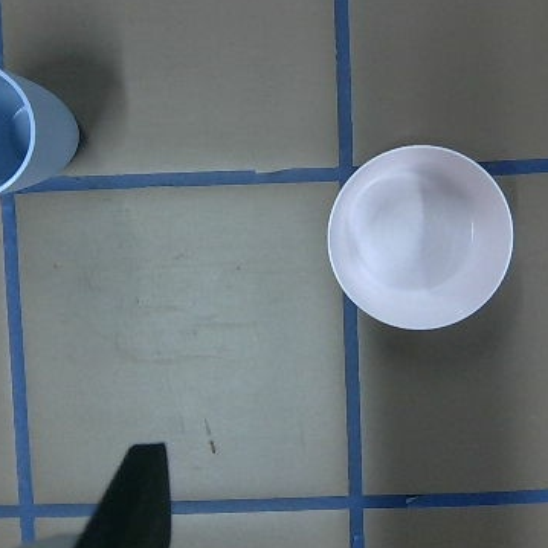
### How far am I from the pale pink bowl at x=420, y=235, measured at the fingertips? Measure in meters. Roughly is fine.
0.34 meters, roughly.

